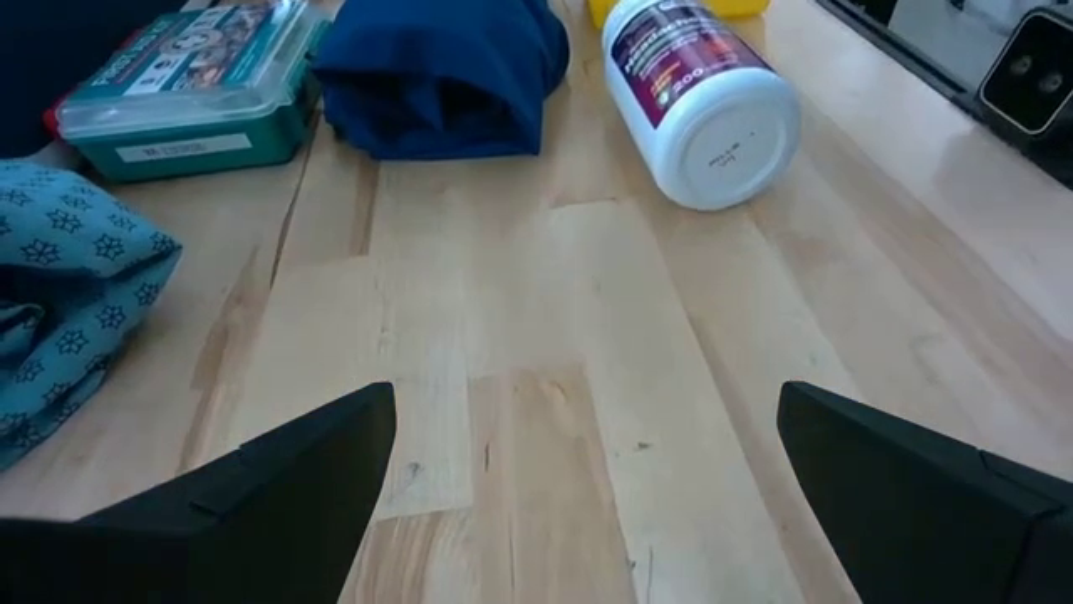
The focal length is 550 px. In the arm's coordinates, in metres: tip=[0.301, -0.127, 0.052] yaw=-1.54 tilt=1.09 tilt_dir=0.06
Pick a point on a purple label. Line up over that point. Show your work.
Purple label: pixel (676, 47)
Spot straight below the gripper: (592, 530)
Offset right in the image ~ 0.048 m
Offset up in the image ~ 0.180 m
Image right, in the arm's axes = (cos(yaw), sin(yaw)) = (cos(-1.54), sin(-1.54)) = (0.031, -1.000)
Image up, in the arm's axes = (-sin(yaw), cos(yaw)) = (1.000, 0.031)
Move = offset right * image right + offset up * image up = 0.048 * (0.031, -1.000) + 0.180 * (1.000, 0.031) = (0.181, -0.042) m
New position = tip + move = (0.301, -0.127) + (0.181, -0.042) = (0.482, -0.169) m
Length of the move = sqrt(0.181**2 + (-0.042)**2) = 0.186 m
Lined up before moving (within 0.02 m)? 0.186 >= 0.02, so no
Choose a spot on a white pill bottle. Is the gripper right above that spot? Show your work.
White pill bottle: pixel (710, 109)
Spot straight below the gripper: (592, 530)
Offset right in the image ~ 0.054 m
Offset up in the image ~ 0.140 m
Image right, in the arm's axes = (cos(yaw), sin(yaw)) = (cos(-1.54), sin(-1.54)) = (0.031, -1.000)
Image up, in the arm's axes = (-sin(yaw), cos(yaw)) = (1.000, 0.031)
Move = offset right * image right + offset up * image up = 0.054 * (0.031, -1.000) + 0.140 * (1.000, 0.031) = (0.142, -0.050) m
New position = tip + move = (0.301, -0.127) + (0.142, -0.050) = (0.443, -0.177) m
Length of the move = sqrt(0.142**2 + (-0.050)**2) = 0.151 m
Lined up (within 0.02 m)? 0.151 >= 0.02, so no
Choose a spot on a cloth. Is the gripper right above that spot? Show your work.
Cloth: pixel (438, 69)
Spot straight below the gripper: (592, 530)
Offset right in the image ~ -0.063 m
Offset up in the image ~ 0.207 m
Image right, in the arm's axes = (cos(yaw), sin(yaw)) = (cos(-1.54), sin(-1.54)) = (0.031, -1.000)
Image up, in the arm's axes = (-sin(yaw), cos(yaw)) = (1.000, 0.031)
Move = offset right * image right + offset up * image up = -0.063 * (0.031, -1.000) + 0.207 * (1.000, 0.031) = (0.205, 0.069) m
New position = tip + move = (0.301, -0.127) + (0.205, 0.069) = (0.506, -0.058) m
Length of the move = sqrt(0.205**2 + 0.069**2) = 0.216 m
Lined up (within 0.02 m)? 0.216 >= 0.02, so no
